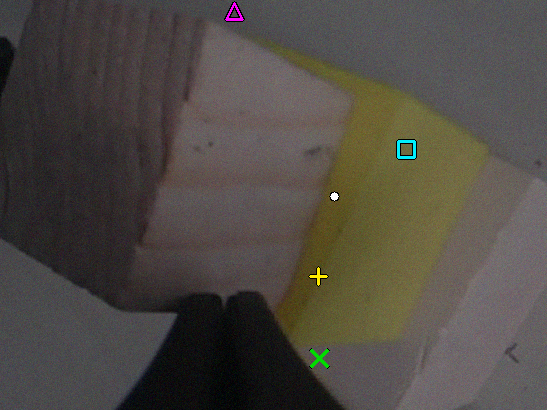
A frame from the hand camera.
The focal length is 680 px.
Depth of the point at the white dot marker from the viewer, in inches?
5.7
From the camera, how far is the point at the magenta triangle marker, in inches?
13.7
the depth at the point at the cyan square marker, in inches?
5.9
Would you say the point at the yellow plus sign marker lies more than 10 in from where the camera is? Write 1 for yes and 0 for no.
0
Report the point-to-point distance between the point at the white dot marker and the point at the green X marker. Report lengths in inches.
3.2
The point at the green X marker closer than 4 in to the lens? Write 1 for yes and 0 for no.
0
